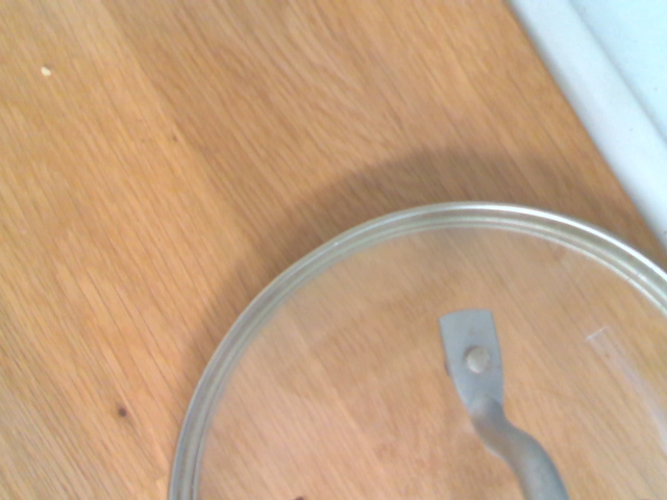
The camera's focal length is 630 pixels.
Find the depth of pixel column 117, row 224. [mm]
About 179 millimeters from the camera.

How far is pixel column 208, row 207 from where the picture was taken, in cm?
The camera is 18.1 centimeters from pixel column 208, row 207.

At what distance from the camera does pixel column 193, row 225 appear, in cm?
Looks like 18.0 centimeters.

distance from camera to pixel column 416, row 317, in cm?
It's roughly 18.3 centimeters from the lens.

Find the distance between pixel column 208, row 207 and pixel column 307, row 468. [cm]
Roughly 7.9 centimeters.

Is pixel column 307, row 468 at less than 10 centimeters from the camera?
No.

